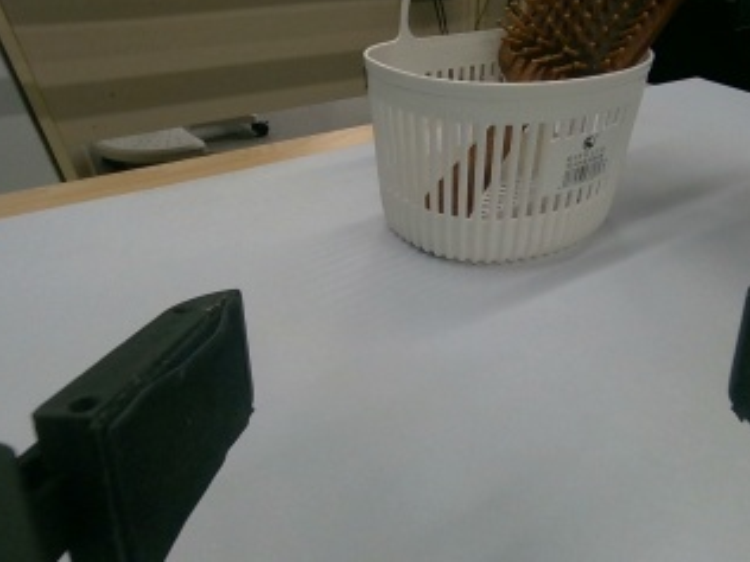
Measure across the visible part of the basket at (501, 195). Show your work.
Physical size ≈ 14.1 cm
Opposite edges: (372, 113), (621, 172)
Apparent size = √((621 - 372)² + (172 - 113)²) = 256 px
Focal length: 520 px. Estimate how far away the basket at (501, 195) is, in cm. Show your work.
Distance from the camera = focal length · physical size / apparent size = 520 · 14.1 / 256 = 28.6 cm
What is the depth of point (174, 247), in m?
0.303
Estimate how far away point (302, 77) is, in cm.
142.2
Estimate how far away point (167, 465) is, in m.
0.064
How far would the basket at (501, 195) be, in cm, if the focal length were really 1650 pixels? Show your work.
Distance from the camera = focal length · physical size / apparent size = 1650 · 14.1 / 256 = 90.9 cm
